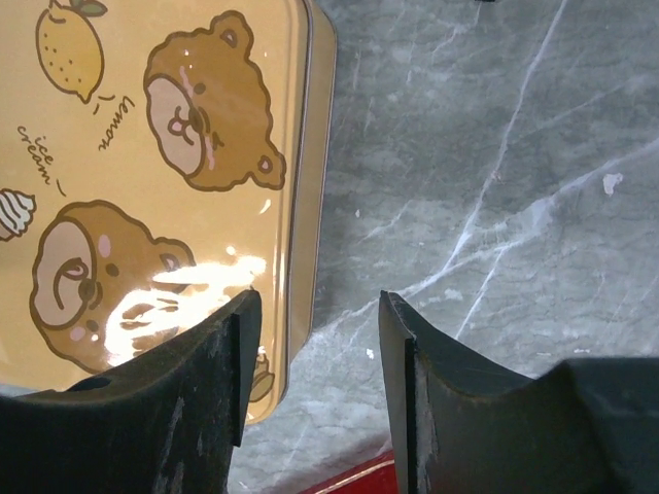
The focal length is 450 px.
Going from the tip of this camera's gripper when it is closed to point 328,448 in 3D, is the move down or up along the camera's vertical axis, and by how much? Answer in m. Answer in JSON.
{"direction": "down", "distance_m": 0.098}

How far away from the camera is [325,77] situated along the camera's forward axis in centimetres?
18.9

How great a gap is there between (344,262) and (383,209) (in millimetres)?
34

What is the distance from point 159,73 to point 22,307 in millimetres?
124

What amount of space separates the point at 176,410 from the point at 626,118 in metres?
0.209

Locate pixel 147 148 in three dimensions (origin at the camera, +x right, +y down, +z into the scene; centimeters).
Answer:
(-6.9, -3.7, 17.0)

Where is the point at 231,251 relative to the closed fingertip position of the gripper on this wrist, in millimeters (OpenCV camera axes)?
(-35, -16, 25)

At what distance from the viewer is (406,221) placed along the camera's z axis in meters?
0.219

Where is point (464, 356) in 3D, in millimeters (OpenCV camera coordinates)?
(27, 22, 90)

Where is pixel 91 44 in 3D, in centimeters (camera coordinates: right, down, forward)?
(-8.7, -7.4, 16.3)

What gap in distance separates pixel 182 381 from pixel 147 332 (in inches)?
4.88

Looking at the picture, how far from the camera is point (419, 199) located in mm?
216

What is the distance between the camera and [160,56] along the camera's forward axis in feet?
0.519

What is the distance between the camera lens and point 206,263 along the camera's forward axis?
0.178 m

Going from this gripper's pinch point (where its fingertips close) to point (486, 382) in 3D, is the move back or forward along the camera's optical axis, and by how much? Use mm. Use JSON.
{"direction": "back", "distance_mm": 78}

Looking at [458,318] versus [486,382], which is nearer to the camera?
[486,382]

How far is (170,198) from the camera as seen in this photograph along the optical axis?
17.3cm

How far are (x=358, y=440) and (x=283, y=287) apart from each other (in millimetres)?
126

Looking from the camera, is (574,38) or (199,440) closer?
(199,440)

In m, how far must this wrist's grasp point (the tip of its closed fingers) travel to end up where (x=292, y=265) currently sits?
0.030

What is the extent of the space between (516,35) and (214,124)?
0.135m

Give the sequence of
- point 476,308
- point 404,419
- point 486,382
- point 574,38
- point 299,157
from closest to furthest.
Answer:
point 486,382 → point 404,419 → point 299,157 → point 574,38 → point 476,308

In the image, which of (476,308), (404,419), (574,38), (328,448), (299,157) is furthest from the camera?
(328,448)

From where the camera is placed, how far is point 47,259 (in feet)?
0.630

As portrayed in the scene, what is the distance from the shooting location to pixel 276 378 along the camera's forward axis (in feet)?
0.610

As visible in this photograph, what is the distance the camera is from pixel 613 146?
0.631 ft

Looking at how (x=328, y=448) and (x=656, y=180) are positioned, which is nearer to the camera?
(x=656, y=180)
